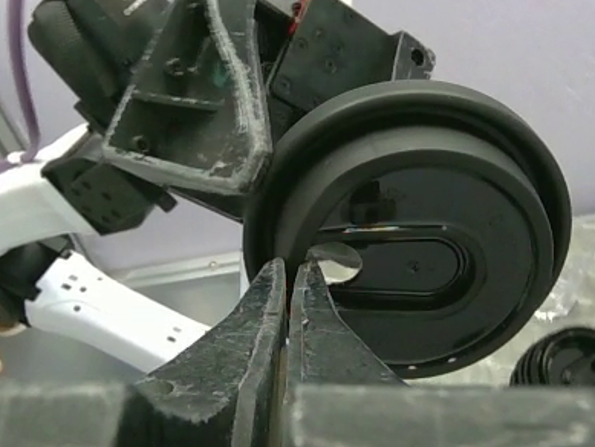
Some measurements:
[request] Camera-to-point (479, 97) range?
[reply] 14 centimeters
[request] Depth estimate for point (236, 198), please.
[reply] 23 centimeters
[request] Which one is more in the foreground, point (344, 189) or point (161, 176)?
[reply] Point (344, 189)
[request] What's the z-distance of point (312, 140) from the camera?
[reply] 15 centimeters
